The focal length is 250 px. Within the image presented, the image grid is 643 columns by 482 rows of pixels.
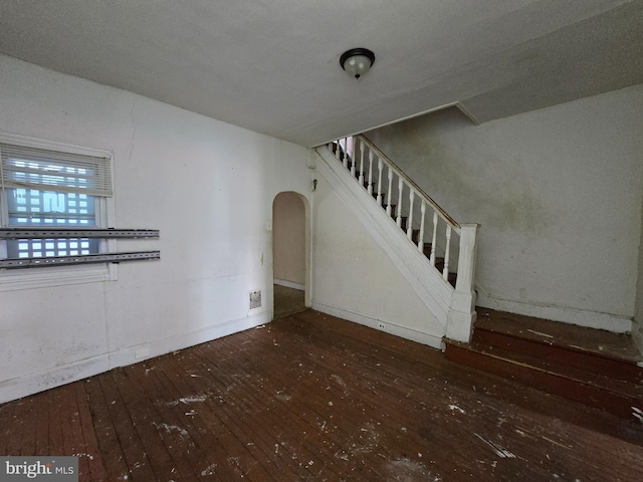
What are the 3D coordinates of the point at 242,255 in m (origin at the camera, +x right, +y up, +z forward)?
(-1.14, -0.21, 3.63)

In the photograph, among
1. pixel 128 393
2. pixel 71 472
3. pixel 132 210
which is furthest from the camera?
pixel 132 210

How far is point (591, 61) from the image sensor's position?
6.98ft

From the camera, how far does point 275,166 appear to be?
3902 millimetres

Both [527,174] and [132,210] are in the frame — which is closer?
[132,210]

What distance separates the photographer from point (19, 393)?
7.00 ft

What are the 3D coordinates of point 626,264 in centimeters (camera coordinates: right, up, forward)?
(335, -26, 275)

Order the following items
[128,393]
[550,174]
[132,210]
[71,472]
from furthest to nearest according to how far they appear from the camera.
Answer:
1. [550,174]
2. [132,210]
3. [128,393]
4. [71,472]

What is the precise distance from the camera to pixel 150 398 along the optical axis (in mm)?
2188

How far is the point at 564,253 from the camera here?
3066 mm

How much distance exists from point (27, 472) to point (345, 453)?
76.7 inches

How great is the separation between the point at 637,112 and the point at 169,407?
537 cm

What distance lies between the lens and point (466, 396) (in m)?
2.28

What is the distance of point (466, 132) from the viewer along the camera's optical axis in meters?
3.72

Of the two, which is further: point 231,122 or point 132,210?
point 231,122

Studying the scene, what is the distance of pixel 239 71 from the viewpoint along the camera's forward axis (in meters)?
2.16

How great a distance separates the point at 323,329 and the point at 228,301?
1423mm

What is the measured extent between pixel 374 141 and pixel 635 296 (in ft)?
13.5

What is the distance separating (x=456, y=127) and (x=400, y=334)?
3208 millimetres

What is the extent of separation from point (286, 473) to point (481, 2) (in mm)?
3056

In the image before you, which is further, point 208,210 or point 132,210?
point 208,210

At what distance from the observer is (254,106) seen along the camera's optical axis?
9.25 feet

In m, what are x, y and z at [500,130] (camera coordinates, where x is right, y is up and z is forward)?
(2.46, 1.52, 3.43)
